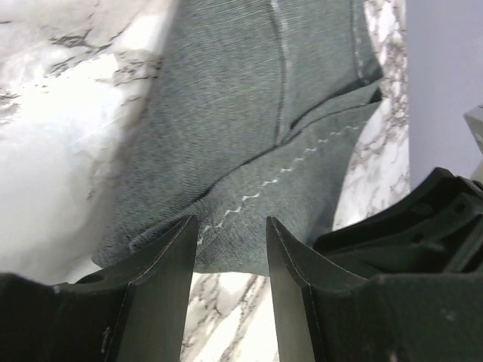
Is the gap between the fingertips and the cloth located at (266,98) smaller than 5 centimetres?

No.

